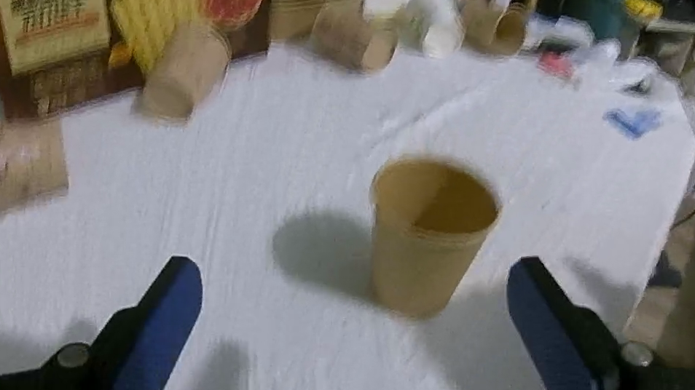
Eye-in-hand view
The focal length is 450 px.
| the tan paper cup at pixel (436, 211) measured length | 9.4 centimetres |
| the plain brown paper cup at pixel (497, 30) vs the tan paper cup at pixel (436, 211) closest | the tan paper cup |
